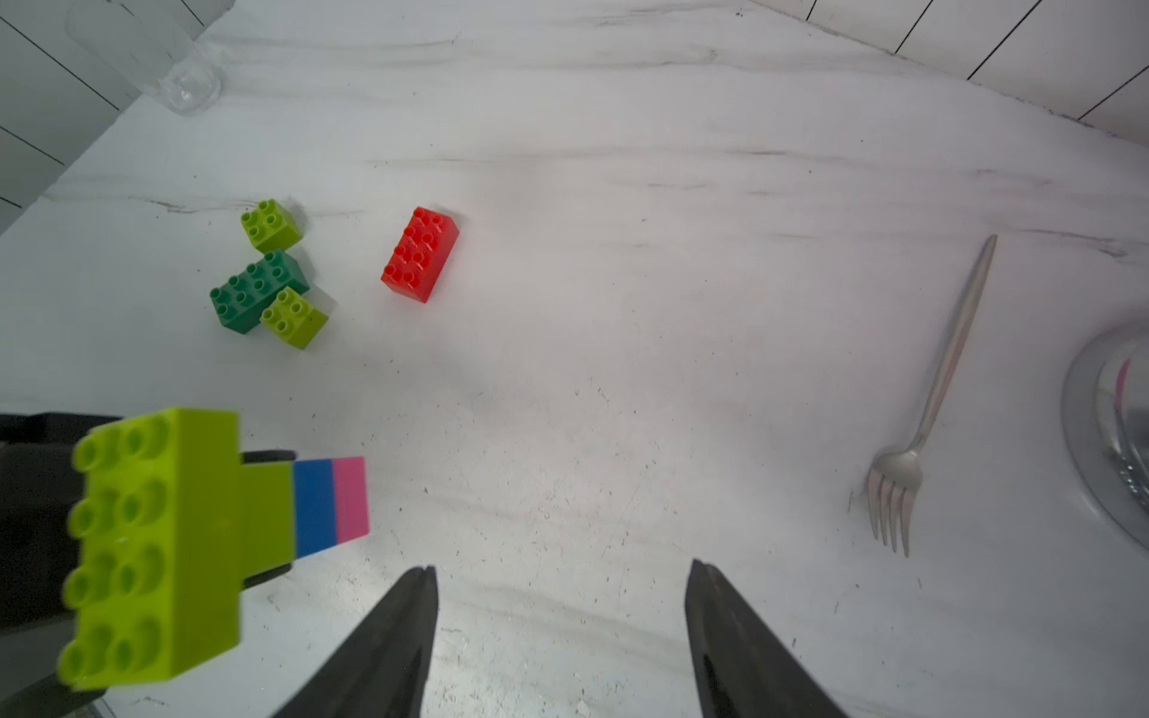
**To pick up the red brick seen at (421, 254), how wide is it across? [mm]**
Close to 37 mm.

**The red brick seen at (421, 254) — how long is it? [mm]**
Looks like 67 mm.

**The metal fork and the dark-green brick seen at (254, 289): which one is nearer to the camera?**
It's the metal fork.

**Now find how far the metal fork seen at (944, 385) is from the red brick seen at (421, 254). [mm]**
About 370 mm apart.

